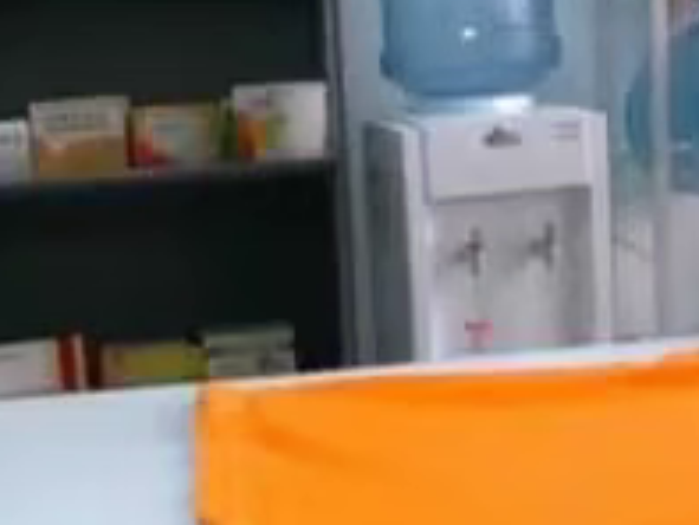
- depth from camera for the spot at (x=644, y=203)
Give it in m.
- About 1.99 metres from the camera.
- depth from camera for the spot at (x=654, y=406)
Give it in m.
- About 0.60 metres from the camera.
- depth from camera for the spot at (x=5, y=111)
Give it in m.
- About 1.88 metres from the camera.
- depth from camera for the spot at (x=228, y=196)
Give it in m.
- About 1.91 metres from the camera.
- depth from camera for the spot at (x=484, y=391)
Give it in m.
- About 0.62 metres from the camera.
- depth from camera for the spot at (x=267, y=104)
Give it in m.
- About 1.74 metres from the camera.
